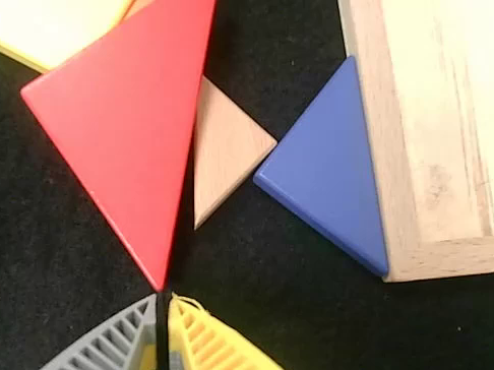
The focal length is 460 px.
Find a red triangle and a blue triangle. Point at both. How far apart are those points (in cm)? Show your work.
Red triangle: pixel (116, 109), depth ≈ 12.6 cm
Blue triangle: pixel (319, 173), depth ≈ 13.4 cm
Difference in the image plane ≈ 6.0 cm
Depth difference = 13.4 - 12.6 = 0.8 cm
Straight-line distance = √(difference in the image plane² + depth difference²) = √(6.0² + 0.8²) = 6.1 cm
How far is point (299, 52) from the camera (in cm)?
14.4
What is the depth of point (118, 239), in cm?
13.7
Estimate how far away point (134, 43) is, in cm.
12.8
